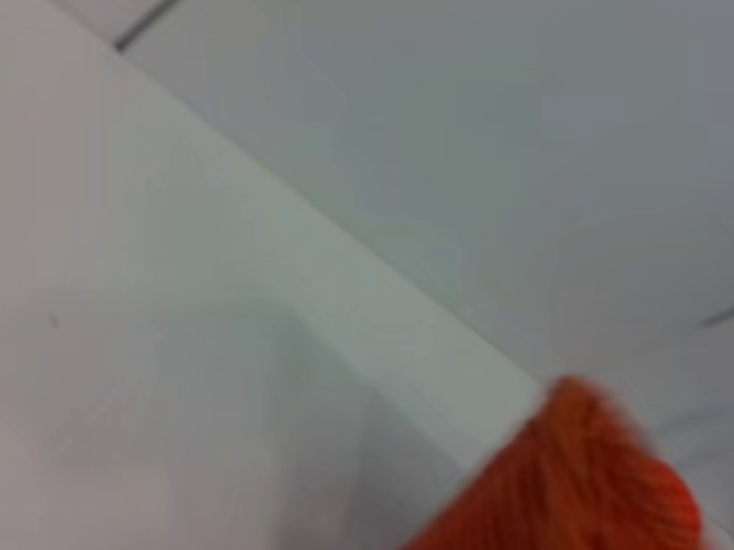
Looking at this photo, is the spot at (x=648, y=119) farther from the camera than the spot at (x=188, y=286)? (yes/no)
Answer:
yes
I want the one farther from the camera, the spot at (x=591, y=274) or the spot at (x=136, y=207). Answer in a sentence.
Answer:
The spot at (x=591, y=274) lies farther out.
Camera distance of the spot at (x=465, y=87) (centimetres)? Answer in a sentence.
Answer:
I'd estimate 35.3 cm.
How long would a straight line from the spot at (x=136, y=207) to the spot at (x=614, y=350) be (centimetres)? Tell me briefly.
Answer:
33.7 cm
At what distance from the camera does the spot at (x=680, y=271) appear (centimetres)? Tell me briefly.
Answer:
46.0 cm or so.
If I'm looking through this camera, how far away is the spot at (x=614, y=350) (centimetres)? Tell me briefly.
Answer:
Around 51.4 cm.
